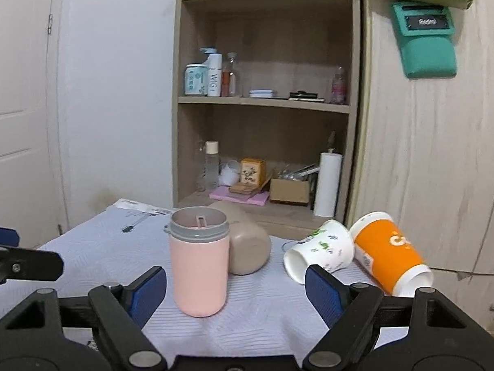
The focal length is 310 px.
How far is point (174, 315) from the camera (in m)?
0.323
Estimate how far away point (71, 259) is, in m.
0.409
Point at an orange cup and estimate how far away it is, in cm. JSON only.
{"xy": [390, 252], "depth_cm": 36.3}
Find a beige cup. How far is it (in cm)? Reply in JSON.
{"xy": [249, 248], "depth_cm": 38.7}
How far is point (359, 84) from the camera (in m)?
0.656
